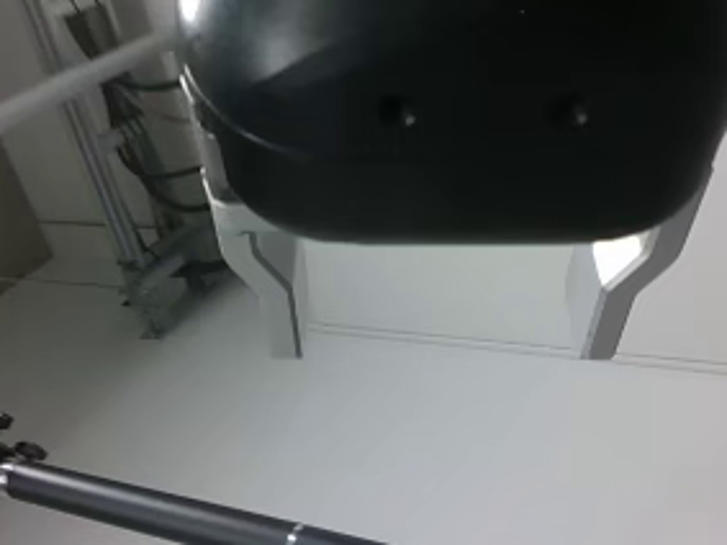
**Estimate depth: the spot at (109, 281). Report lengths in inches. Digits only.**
94.4

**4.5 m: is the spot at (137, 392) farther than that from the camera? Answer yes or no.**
no

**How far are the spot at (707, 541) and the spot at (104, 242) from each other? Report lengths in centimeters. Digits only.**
188.7

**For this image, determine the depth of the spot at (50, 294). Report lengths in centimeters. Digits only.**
239.9

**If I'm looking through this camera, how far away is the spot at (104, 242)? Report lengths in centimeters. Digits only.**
243.0

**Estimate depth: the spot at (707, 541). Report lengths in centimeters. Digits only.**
119.6

